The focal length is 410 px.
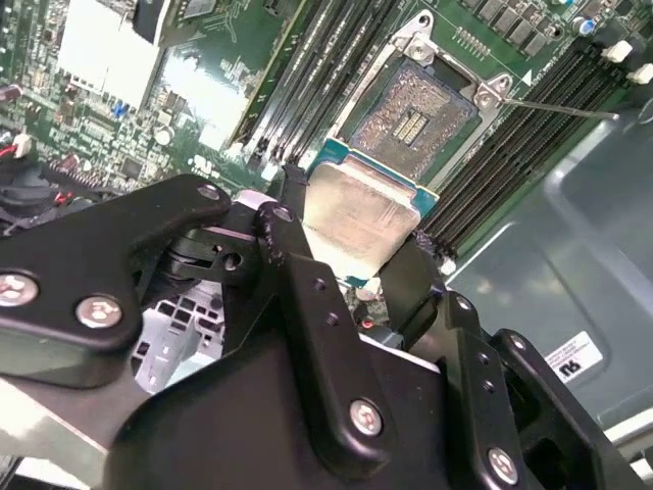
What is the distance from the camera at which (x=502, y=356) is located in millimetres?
108

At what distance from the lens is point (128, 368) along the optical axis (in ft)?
0.211

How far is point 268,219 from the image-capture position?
106 mm

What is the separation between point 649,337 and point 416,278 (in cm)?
10.7

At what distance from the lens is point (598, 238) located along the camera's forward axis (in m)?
0.203

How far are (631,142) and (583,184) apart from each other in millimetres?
30

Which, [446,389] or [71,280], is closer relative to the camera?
[71,280]

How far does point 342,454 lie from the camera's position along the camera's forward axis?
5.7 cm

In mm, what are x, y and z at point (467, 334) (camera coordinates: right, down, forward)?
(35, 22, 99)

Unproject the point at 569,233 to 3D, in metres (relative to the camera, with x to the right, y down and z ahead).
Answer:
(0.133, -0.005, 0.219)

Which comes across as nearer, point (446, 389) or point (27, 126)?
point (446, 389)

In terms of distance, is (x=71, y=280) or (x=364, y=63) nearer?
(x=71, y=280)

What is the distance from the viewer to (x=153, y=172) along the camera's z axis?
255mm

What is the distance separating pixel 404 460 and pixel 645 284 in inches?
6.52

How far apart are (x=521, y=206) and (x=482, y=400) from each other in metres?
0.211

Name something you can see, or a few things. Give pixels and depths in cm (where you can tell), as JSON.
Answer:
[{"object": "thin locking lever", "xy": [555, 107]}, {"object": "cpu", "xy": [356, 210], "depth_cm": 14.1}]

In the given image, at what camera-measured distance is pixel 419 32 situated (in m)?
0.203

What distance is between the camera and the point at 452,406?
0.080 metres
